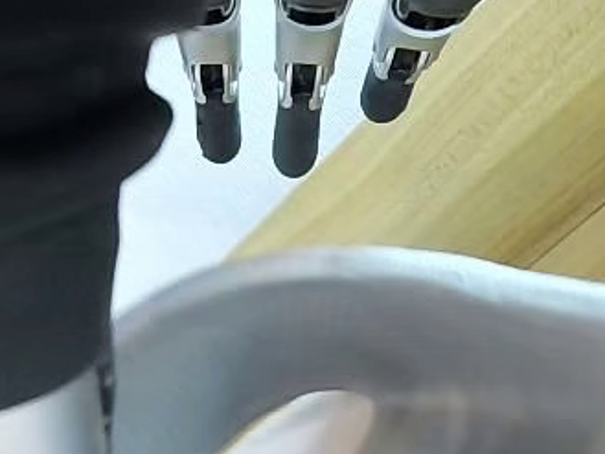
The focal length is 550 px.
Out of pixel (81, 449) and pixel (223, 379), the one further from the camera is pixel (223, 379).
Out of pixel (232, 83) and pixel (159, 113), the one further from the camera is pixel (232, 83).
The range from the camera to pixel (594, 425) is 15.2 centimetres.
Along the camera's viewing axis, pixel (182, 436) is 14.7 centimetres out.
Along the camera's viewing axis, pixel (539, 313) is 13.7 centimetres out.
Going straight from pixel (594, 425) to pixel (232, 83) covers 12.5 centimetres.
